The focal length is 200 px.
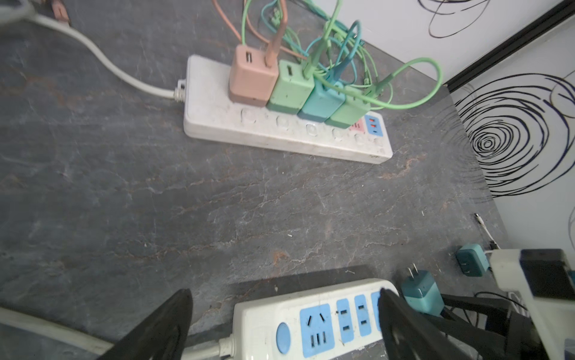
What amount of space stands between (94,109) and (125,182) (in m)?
0.07

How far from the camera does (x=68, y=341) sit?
0.434 ft

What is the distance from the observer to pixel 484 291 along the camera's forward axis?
1.220 feet

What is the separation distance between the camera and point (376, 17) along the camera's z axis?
473 mm

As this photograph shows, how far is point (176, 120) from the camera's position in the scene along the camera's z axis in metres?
0.21

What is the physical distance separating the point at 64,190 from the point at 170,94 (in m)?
0.11

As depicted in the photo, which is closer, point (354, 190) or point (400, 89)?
point (354, 190)

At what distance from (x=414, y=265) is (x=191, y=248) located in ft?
1.03

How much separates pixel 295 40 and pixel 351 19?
221 millimetres

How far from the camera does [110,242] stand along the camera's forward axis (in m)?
0.16

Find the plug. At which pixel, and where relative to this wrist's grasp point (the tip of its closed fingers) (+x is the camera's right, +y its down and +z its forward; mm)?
(421,291), offset (168, 73, 152)

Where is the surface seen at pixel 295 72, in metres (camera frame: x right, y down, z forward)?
(0.010, -0.106, 0.205)

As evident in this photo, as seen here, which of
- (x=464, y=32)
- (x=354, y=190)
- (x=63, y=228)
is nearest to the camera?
(x=63, y=228)

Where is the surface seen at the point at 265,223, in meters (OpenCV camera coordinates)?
(-0.022, 0.042, 0.221)

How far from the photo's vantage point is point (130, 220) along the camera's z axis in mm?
168

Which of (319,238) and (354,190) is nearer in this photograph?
(319,238)

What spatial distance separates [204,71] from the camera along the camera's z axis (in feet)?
0.69

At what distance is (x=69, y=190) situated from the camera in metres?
0.16
